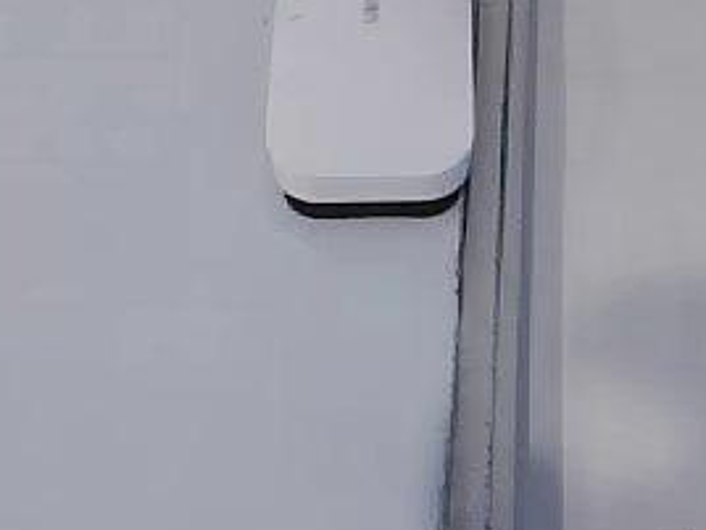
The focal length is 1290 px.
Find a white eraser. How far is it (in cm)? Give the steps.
Location: (372, 46)
Edge pixels: (272, 55), (472, 55)
Size in the image = 472 - 272 = 200 px
Actual size ≈ 6.3 cm
Depth = focal length · actual size / size in the image = 1290 · 6.3 / 200 = 40.6 cm
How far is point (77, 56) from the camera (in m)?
0.45
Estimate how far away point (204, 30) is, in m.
0.46
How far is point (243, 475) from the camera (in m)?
0.35
